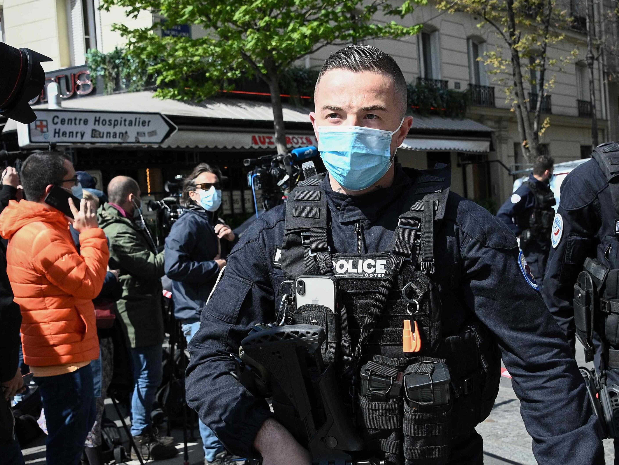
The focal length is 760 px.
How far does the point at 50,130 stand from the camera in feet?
30.8

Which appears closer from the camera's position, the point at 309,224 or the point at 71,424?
the point at 309,224

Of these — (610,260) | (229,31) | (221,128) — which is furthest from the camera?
(221,128)

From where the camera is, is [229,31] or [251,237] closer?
[251,237]

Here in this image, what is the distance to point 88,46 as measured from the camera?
60.0 feet

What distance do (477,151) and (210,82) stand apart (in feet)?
39.9

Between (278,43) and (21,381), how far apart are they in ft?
34.9

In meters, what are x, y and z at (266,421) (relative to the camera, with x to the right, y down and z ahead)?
(-0.11, 0.47, 1.89)

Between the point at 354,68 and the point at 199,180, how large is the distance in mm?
3701

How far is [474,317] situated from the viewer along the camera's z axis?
6.67 ft

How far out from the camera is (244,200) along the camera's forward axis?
1897 cm

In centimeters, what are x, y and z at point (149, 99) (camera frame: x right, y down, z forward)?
(-333, -276, 1613)

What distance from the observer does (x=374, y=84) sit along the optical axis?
209 centimetres

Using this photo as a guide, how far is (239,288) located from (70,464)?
2214 millimetres

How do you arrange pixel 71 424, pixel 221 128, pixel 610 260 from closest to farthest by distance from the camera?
1. pixel 610 260
2. pixel 71 424
3. pixel 221 128

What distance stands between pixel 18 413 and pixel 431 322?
4.02 m

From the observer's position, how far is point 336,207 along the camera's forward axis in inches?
86.0

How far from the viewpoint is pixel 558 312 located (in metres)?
3.02

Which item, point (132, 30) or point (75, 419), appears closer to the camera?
point (75, 419)

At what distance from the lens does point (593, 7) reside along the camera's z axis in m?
29.3

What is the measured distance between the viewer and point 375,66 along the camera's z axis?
2.07 meters

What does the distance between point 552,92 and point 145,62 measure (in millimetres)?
18522

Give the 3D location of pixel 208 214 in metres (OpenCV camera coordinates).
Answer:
(-0.76, -0.14, 5.81)
